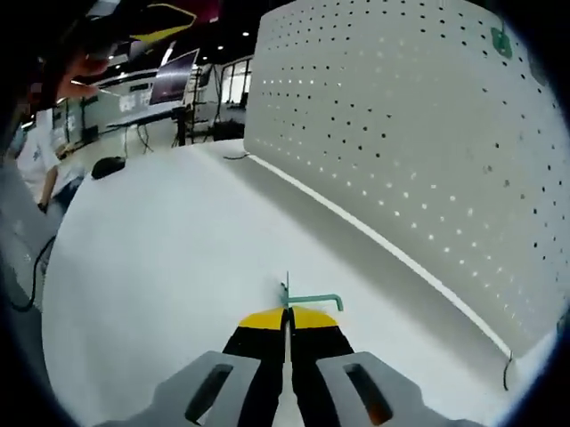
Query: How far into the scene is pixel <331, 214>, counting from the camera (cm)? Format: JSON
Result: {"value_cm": 26.2}
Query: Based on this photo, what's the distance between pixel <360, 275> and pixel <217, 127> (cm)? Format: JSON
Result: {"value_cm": 269.1}
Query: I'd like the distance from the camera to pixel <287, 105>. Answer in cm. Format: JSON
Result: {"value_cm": 27.8}
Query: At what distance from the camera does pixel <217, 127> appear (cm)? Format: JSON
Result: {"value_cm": 226.1}
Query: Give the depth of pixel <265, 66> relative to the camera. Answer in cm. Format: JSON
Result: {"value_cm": 28.0}
